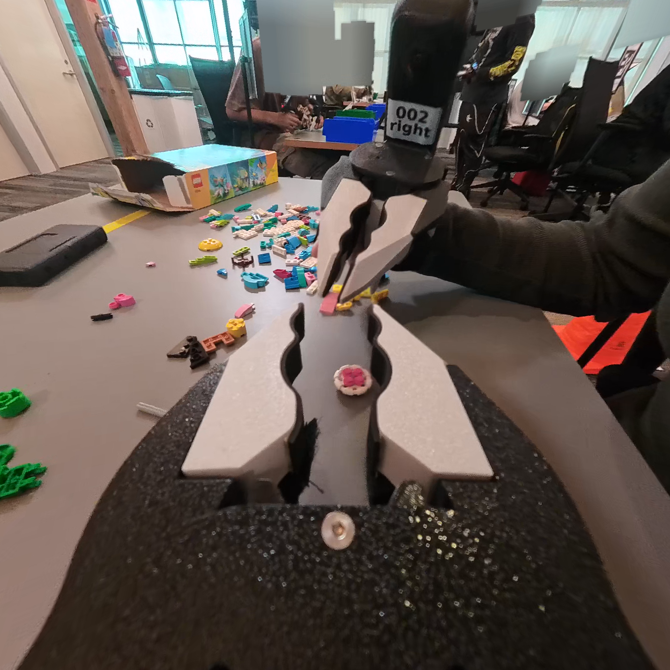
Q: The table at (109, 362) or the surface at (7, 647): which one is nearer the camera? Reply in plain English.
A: It looks like the surface at (7, 647) is nearer.
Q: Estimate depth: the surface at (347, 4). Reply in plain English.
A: 190.3 inches or so.
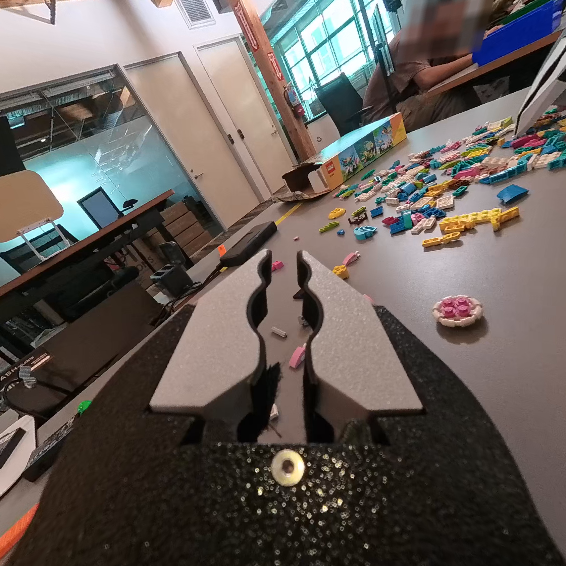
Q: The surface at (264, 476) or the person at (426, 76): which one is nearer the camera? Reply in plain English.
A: It looks like the surface at (264, 476) is nearer.
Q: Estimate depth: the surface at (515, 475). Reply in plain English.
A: 2.1 inches or so.
